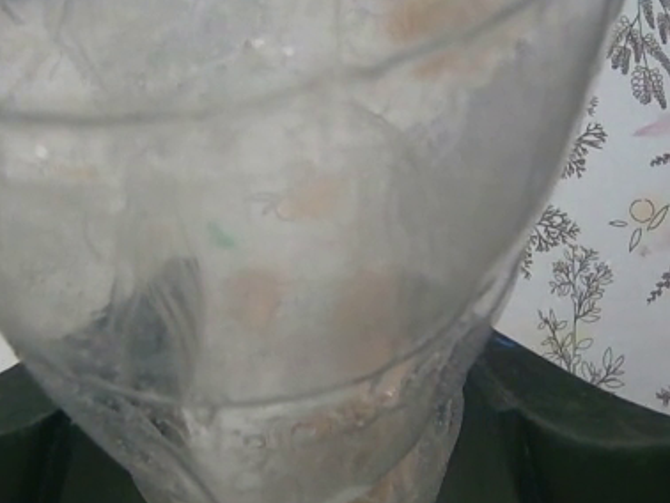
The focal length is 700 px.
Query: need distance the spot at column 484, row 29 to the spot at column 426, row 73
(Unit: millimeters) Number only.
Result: 27
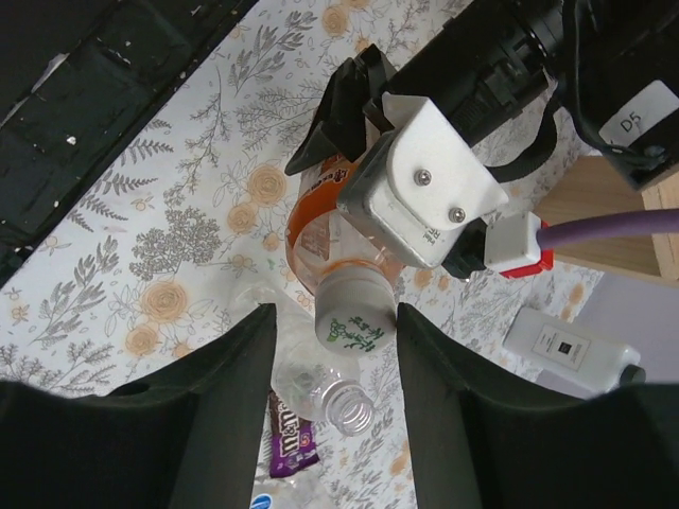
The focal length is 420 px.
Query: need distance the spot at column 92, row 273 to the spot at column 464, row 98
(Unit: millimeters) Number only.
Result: 325
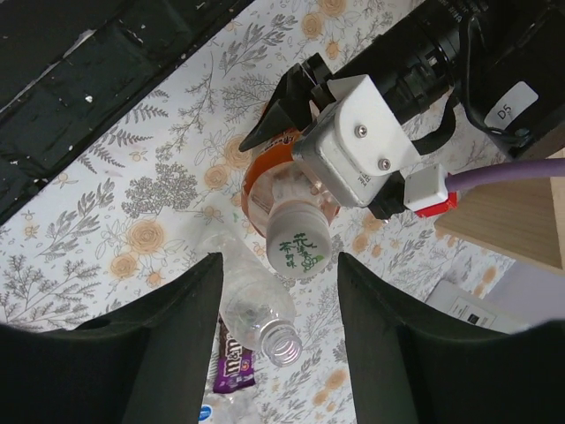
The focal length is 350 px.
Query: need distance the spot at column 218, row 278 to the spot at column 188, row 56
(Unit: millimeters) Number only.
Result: 316
